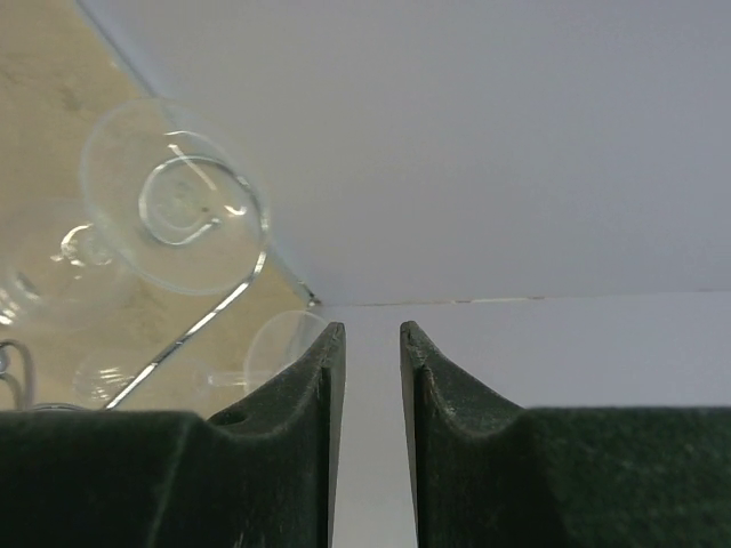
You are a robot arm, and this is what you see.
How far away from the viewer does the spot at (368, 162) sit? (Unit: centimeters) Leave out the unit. 51
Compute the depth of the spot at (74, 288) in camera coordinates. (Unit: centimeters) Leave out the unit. 43
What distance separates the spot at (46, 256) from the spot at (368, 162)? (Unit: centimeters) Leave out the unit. 33
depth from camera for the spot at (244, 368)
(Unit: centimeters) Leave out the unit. 60
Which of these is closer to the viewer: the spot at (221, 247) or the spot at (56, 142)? spot at (221, 247)
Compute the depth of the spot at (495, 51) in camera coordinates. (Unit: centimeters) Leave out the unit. 38
